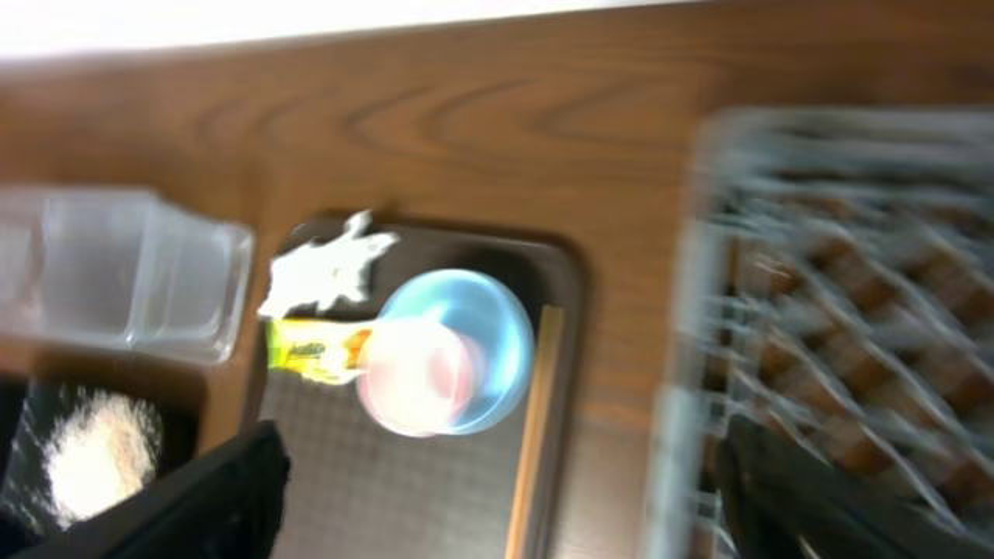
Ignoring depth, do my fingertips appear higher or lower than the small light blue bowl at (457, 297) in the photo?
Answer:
lower
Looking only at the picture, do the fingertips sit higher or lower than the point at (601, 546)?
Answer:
higher
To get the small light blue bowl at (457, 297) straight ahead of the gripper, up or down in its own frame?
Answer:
down
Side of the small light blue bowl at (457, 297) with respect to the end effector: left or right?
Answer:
left
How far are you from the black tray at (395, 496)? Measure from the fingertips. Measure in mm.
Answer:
364
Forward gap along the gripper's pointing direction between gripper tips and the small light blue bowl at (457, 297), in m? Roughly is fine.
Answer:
0.28
